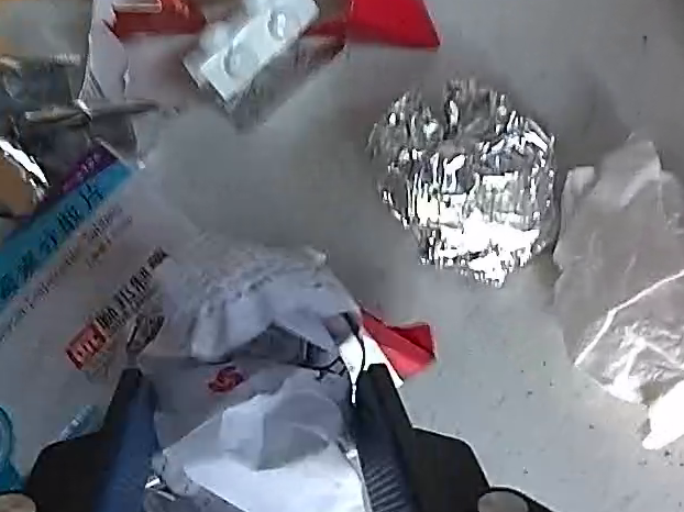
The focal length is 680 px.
Q1. If y grows downward from the top of the photo, does the crumpled white wrapper have a smaller y than the blister pack?
A) yes B) no
A1. B) no

Q2. If you rotated this photo by 180 degrees, would the blister pack be the higher of the two, compared with the crumpled white wrapper?
A) no B) yes
A2. A) no

Q3. If the true camera distance of the blister pack were mistakenly recorded as the distance of the crumpled white wrapper, would the recorded value for the crumpled white wrapper be too high or too low?
A) too high B) too low
A3. A) too high

Q4. If the blister pack were moved to exactly where the crumpled white wrapper is, would it look bigger in the photo?
A) yes B) no
A4. A) yes

